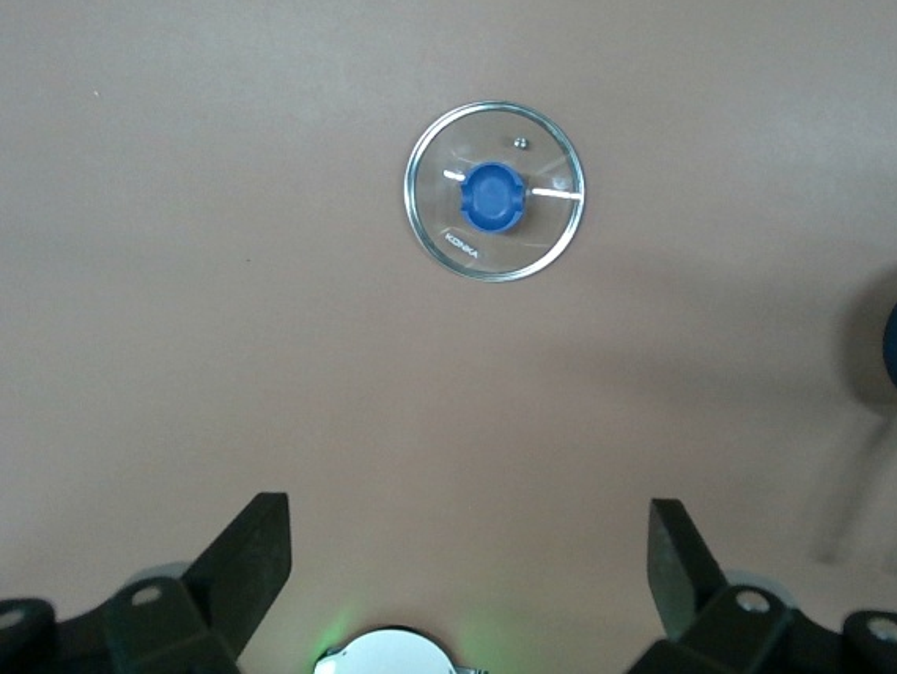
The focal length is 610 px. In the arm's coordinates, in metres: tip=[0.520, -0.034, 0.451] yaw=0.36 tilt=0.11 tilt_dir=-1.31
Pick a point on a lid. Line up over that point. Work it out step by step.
Lid: at (494, 177)
Where the gripper would land: (502, 278)
Gap right in the image ≈ -0.003 m
Gap up in the image ≈ 0.097 m
Image right, in the arm's axes = (cos(yaw), sin(yaw)) = (cos(0.36), sin(0.36)) = (0.936, 0.352)
Image up, in the arm's axes = (-sin(yaw), cos(yaw)) = (-0.352, 0.936)
Move = gap right × image right + gap up × image up = -0.003 × (0.936, 0.352) + 0.097 × (-0.352, 0.936) = (-0.037, 0.090) m
Target = tip + move = (0.520, -0.034) + (-0.037, 0.090) = (0.483, 0.056) m
Length of the move = √((-0.037)² + 0.090²) = 0.097 m
Lined up before moving (within 0.02 m)? 0.097 ≥ 0.02, so no
